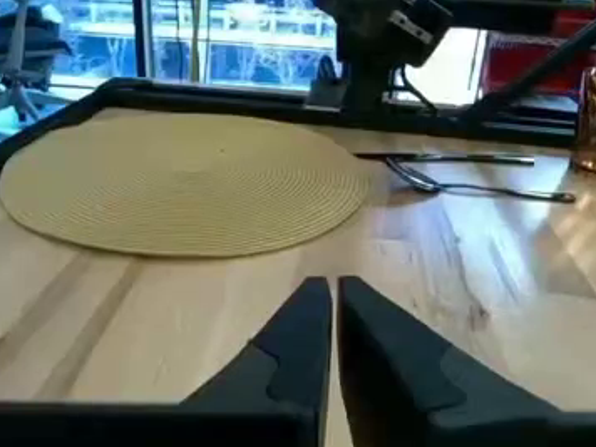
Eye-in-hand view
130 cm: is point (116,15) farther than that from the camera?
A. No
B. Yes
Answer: B
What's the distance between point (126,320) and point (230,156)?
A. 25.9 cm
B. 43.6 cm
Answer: A
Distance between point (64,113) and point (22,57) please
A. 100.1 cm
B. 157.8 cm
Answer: B
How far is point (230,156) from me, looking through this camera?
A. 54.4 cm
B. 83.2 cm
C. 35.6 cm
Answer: A
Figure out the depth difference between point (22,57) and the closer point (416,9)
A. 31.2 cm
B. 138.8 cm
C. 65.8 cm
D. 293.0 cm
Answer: B
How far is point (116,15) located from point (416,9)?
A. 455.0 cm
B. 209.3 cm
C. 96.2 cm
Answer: B
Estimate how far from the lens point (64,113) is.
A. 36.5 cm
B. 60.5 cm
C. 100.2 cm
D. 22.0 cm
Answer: B
